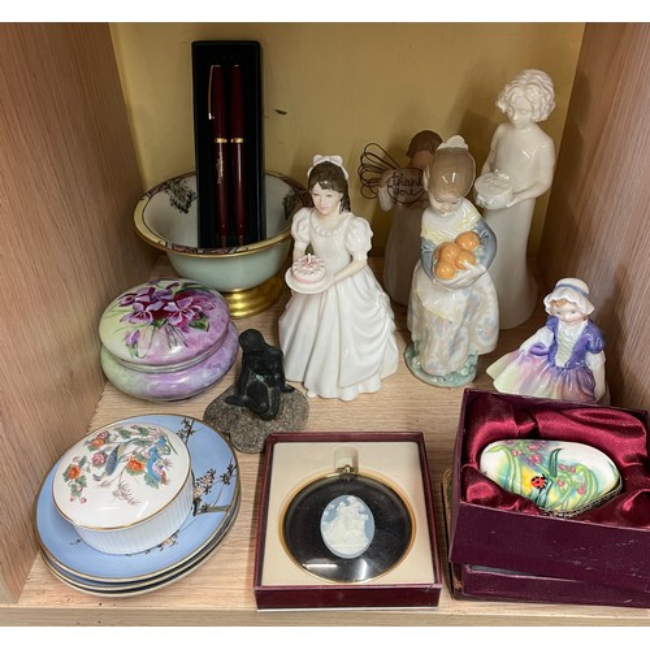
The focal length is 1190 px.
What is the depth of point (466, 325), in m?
0.905
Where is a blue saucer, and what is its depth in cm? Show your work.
Position in the image: (174, 547)
Edges: (55, 571), (237, 467)
Size in the image = √((237 - 55)² + (571 - 467)²) = 210 px
Actual size ≈ 14.1 cm
Distance from the camera = focal length · actual size / size in the image = 1190 · 14.1 / 210 = 79.9 cm
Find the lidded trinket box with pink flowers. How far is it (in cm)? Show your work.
Position in the image: (167, 339)
Edges: (102, 352), (235, 328)
Size in the image = √((235 - 102)² + (352 - 328)²) = 135 px
Actual size ≈ 10.2 cm
Distance from the camera = focal length · actual size / size in the image = 1190 · 10.2 / 135 = 89.9 cm
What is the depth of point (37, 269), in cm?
81.4
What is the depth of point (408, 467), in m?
0.839
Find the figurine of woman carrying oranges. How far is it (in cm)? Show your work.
Position in the image: (453, 276)
Edges: (450, 385), (455, 135)
Size in the image = √((455 - 450)² + (385 - 135)²) = 250 px
Actual size ≈ 18.7 cm
Distance from the camera = focal length · actual size / size in the image = 1190 · 18.7 / 250 = 89.0 cm
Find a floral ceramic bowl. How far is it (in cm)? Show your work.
Position in the image: (222, 264)
Edges: (135, 211), (284, 263)
Size in the image = √((284 - 135)² + (263 - 211)²) = 158 px
Actual size ≈ 12.8 cm
Distance from the camera = focal length · actual size / size in the image = 1190 · 12.8 / 158 = 96.4 cm
